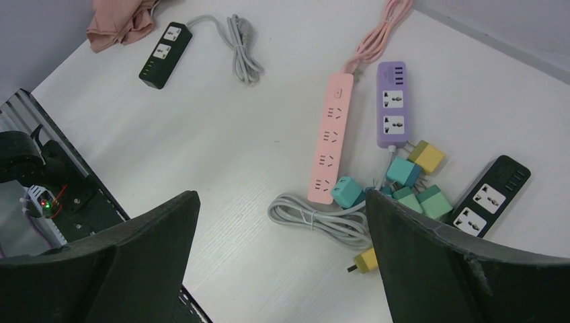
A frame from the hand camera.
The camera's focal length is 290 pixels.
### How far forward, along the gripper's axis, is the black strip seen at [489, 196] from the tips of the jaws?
About 14.9 centimetres.

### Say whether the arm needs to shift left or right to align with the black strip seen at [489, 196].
Right, that's it.

